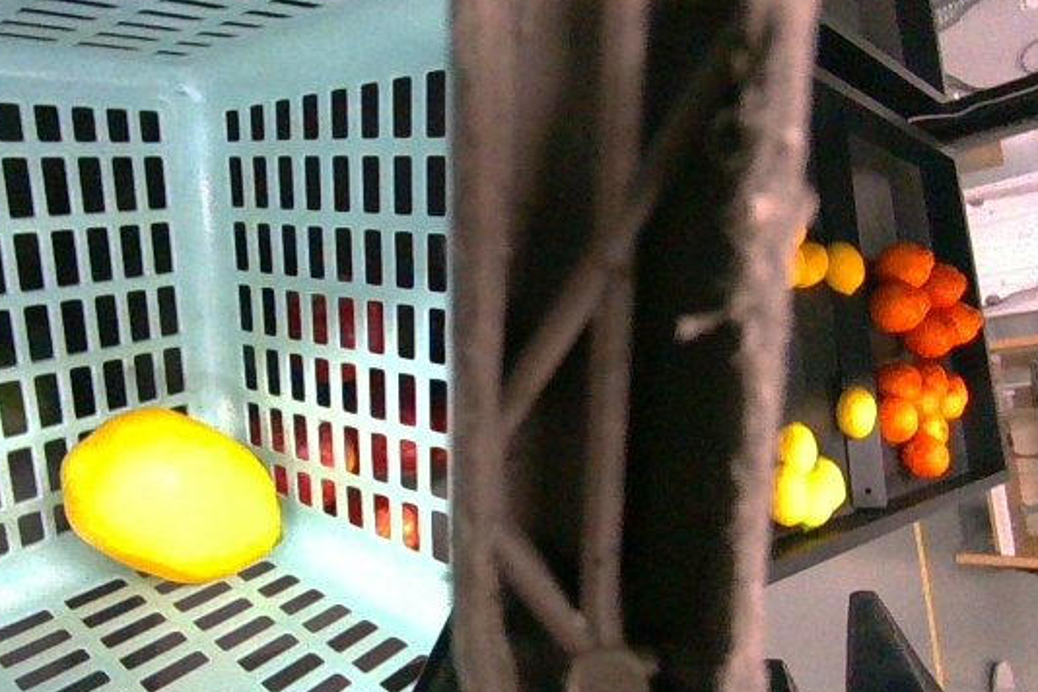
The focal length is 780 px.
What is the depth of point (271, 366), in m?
0.324
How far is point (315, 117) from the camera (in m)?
0.278
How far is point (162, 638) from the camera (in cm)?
27.5
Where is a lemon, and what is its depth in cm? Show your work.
Location: (172, 494)
Opposite edges: (74, 446), (270, 549)
Span in the image = sqrt((270 - 74)**2 + (549 - 446)**2) = 221 px
Real span ~ 8.4 cm
Depth = focal length * real span / span in the image = 780 * 8.4 / 221 = 29.6 cm
